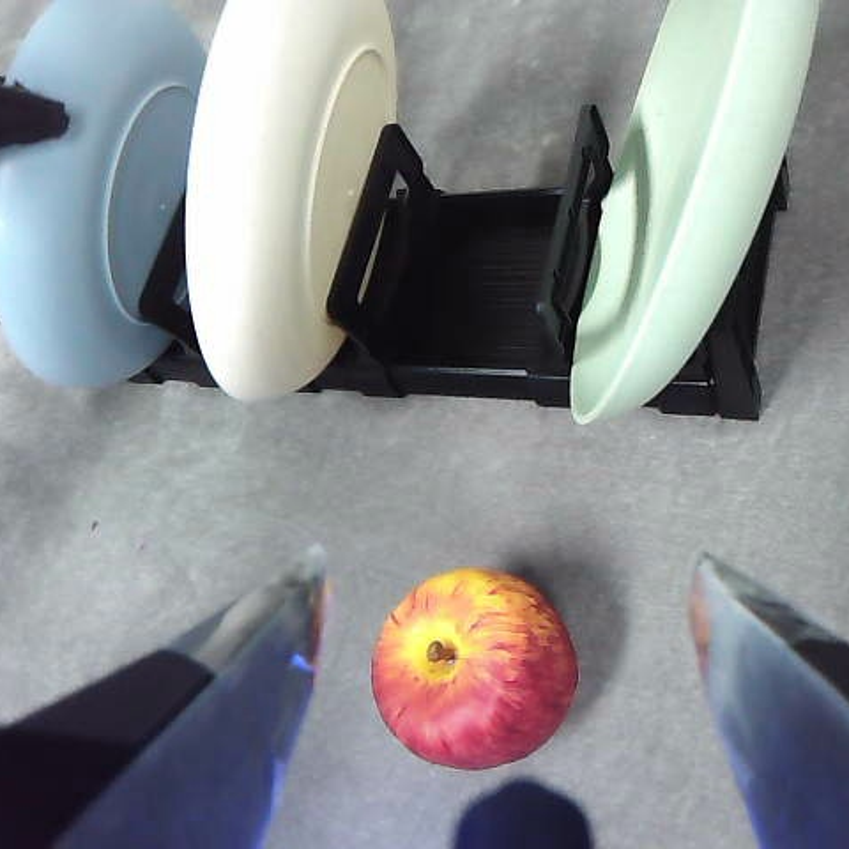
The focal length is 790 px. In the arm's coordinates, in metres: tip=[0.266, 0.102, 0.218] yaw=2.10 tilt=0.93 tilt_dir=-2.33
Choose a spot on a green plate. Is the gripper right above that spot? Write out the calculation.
Green plate: pixel (692, 197)
Spot straight below the gripper: (704, 762)
Gap right in the picture ~ 0.033 m
Gap up in the picture ~ 0.112 m
Picture right, in the arm's axes = (cos(yaw), sin(yaw)) = (cos(2.10), sin(2.10)) = (-0.505, 0.863)
Picture up, in the arm's axes = (-sin(yaw), cos(yaw)) = (-0.863, -0.505)
Move = gap right * picture right + gap up * picture up = 0.033 * (-0.505, 0.863) + 0.112 * (-0.863, -0.505) = (-0.113, -0.028) m
New position = tip + move = (0.266, 0.102) + (-0.113, -0.028) = (0.153, 0.074) m
Length of the move = sqrt((-0.113)**2 + (-0.028)**2) = 0.116 m
Lined up (within 0.02 m)? 0.116 >= 0.02, so no
